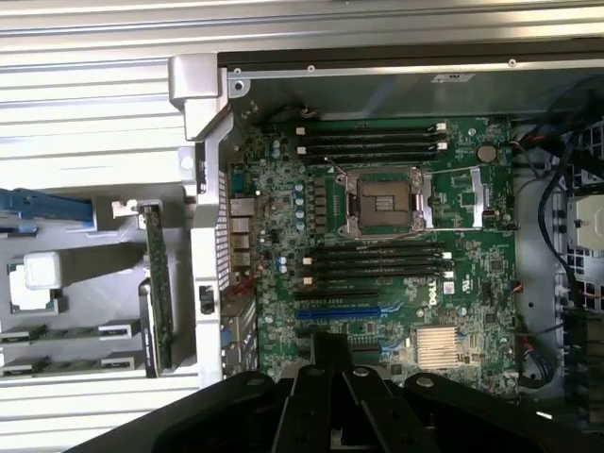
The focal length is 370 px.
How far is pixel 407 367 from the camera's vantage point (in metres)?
0.405

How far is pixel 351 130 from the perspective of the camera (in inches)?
15.62

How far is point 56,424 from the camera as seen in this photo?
1.404 ft

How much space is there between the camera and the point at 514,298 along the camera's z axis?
0.403 metres

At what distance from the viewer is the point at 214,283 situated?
0.830ft

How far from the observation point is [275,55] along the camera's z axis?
251 millimetres

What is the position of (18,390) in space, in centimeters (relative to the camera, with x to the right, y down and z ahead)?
(-33.0, 18.6, 42.8)

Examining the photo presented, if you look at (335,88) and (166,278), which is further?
(166,278)

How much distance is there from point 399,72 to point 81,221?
36.0 centimetres

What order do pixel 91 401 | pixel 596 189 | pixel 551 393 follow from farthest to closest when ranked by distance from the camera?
pixel 91 401 → pixel 551 393 → pixel 596 189

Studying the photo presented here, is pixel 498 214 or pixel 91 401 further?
pixel 91 401

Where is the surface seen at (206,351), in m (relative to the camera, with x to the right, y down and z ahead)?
(-0.065, 0.083, 0.253)

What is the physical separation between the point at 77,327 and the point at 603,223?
556 mm

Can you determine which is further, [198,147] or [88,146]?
[88,146]

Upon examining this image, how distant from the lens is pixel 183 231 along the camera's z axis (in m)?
0.422

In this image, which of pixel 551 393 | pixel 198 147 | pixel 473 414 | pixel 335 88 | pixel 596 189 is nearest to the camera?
pixel 473 414

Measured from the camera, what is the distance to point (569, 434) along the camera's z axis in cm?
7.7

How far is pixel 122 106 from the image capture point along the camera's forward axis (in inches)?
16.66

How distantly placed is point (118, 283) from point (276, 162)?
0.223 metres

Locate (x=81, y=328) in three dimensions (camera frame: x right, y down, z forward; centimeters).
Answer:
(-24.9, 11.1, 41.6)

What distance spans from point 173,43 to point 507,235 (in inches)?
16.91

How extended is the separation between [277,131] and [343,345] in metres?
0.306

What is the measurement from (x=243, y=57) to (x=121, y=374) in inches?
14.76
